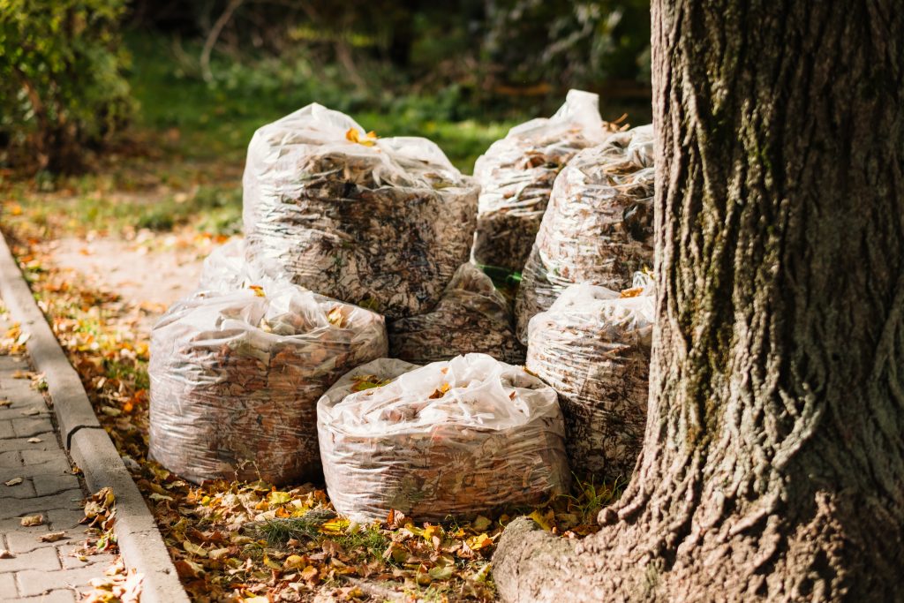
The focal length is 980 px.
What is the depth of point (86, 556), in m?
3.29
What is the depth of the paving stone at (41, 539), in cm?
338.3
